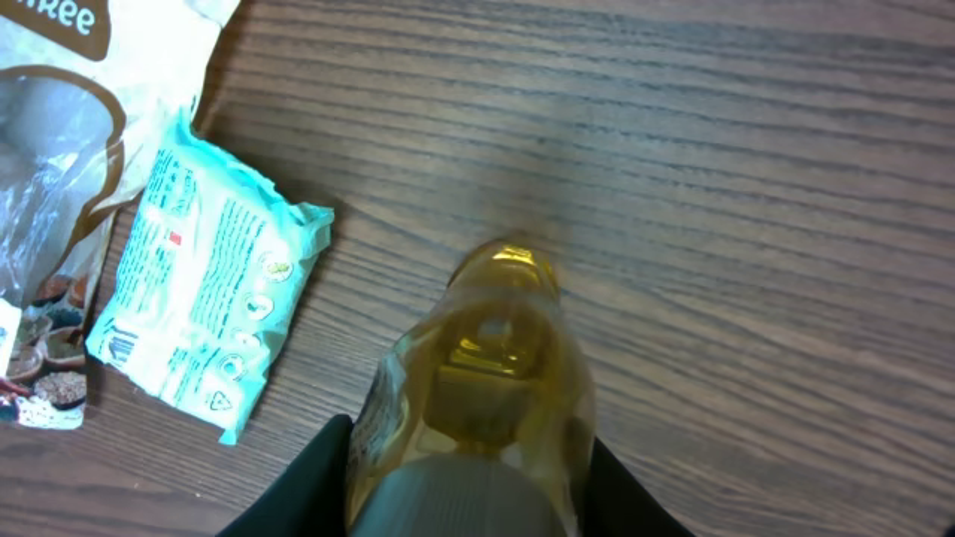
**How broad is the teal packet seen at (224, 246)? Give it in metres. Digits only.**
0.071

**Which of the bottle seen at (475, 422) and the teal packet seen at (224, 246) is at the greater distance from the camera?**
teal packet

